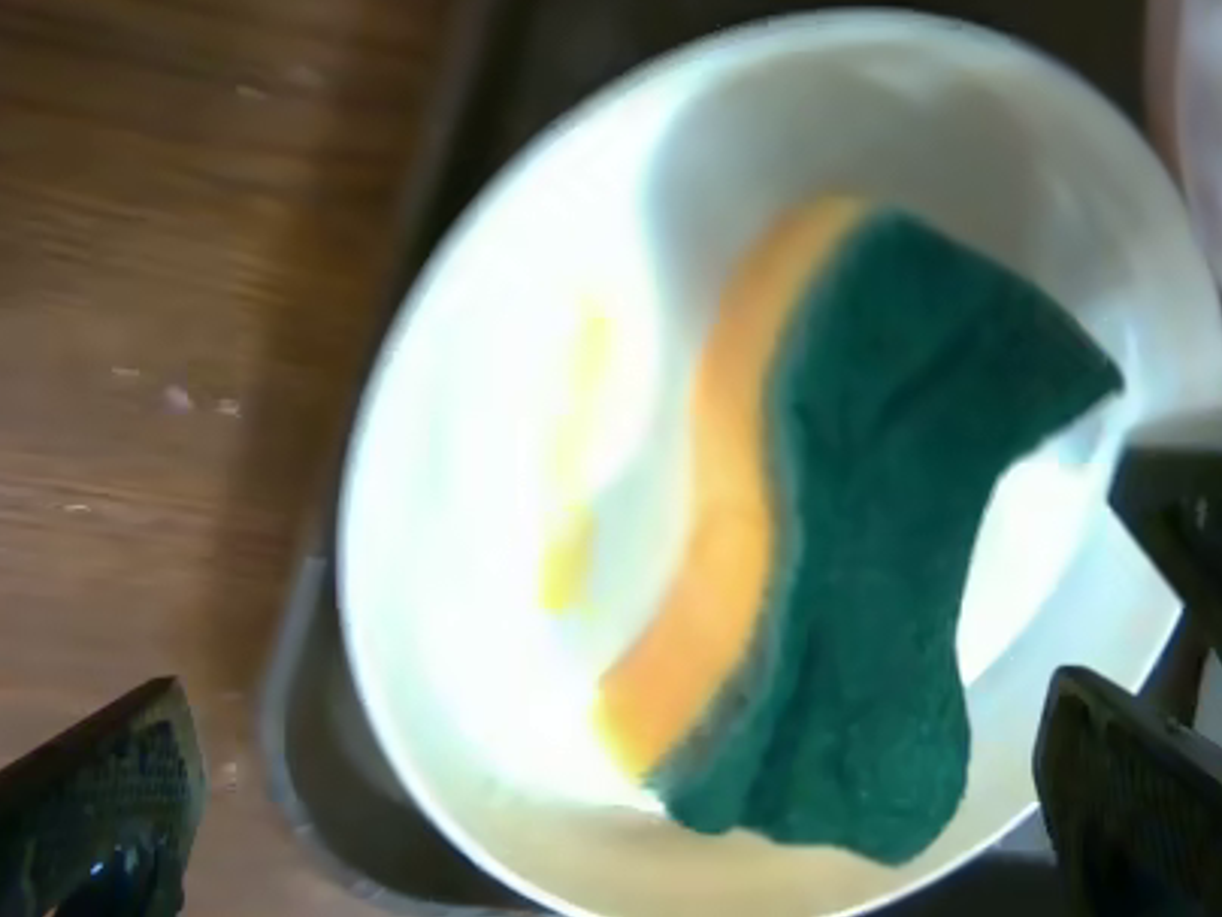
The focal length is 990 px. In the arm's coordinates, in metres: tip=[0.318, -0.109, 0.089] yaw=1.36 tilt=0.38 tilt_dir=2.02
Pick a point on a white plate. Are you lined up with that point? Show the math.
White plate: at (896, 107)
Spot straight below the gripper: (471, 458)
Offset right in the picture ≈ 0.087 m
Offset up in the picture ≈ 0.064 m
Picture right, in the arm's axes = (cos(yaw), sin(yaw)) = (cos(1.36), sin(1.36)) = (0.209, 0.978)
Picture up, in the arm's axes = (-sin(yaw), cos(yaw)) = (-0.978, 0.209)
Move = offset right × picture right + offset up × picture up = 0.087 × (0.209, 0.978) + 0.064 × (-0.978, 0.209) = (-0.044, 0.098) m
Goal = tip + move = (0.318, -0.109) + (-0.044, 0.098) = (0.274, -0.011) m
Length of the move = √((-0.044)² + 0.098²) = 0.107 m
Lined up (within 0.02 m)? 0.107 ≥ 0.02, so no
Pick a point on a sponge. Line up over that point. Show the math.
Sponge: at (896, 367)
Spot straight below the gripper: (471, 458)
Offset right in the picture ≈ 0.070 m
Offset up in the picture ≈ 0.019 m
Picture right, in the arm's axes = (cos(yaw), sin(yaw)) = (cos(1.36), sin(1.36)) = (0.209, 0.978)
Picture up, in the arm's axes = (-sin(yaw), cos(yaw)) = (-0.978, 0.209)
Move = offset right × picture right + offset up × picture up = 0.070 × (0.209, 0.978) + 0.019 × (-0.978, 0.209) = (-0.004, 0.072) m
Goal = tip + move = (0.318, -0.109) + (-0.004, 0.072) = (0.314, -0.037) m
Length of the move = √((-0.004)² + 0.072²) = 0.072 m
Lined up before the move (within 0.02 m)? 0.072 ≥ 0.02, so no
